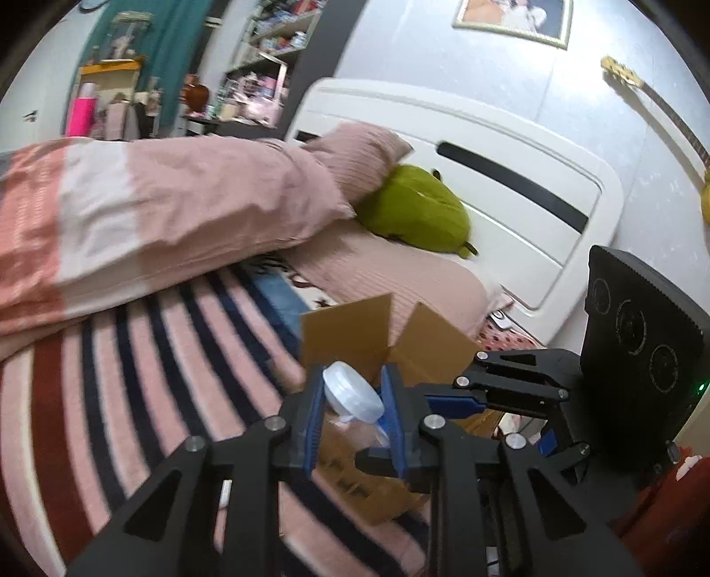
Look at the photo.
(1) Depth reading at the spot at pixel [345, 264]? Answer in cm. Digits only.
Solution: 58.0
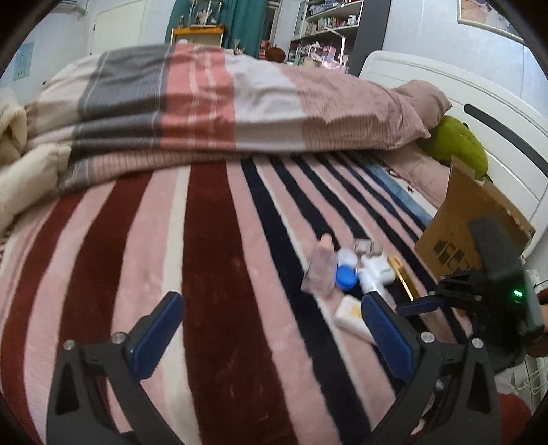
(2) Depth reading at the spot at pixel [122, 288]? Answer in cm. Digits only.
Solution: 17.6
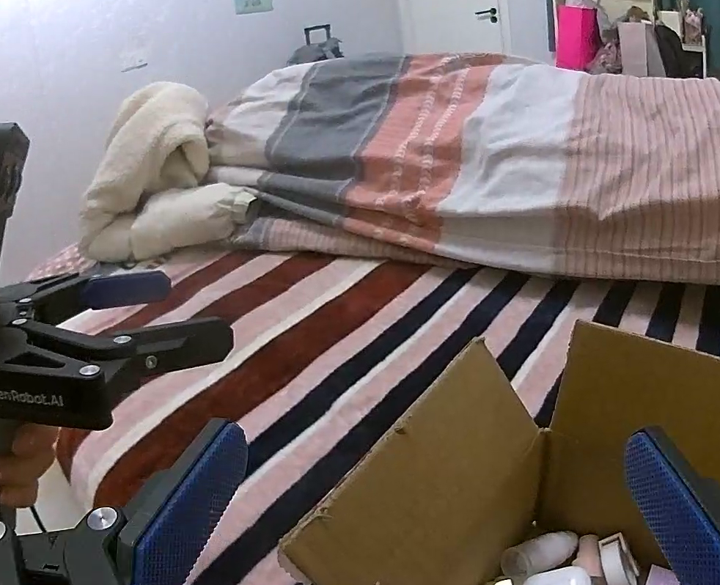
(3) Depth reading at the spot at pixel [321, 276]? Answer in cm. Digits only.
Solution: 66.7
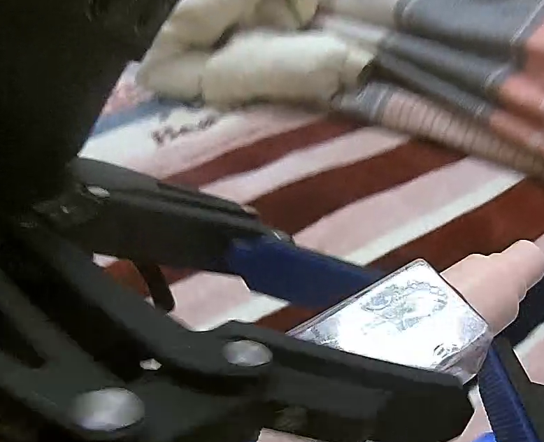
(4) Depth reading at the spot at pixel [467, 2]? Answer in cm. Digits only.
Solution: 49.8
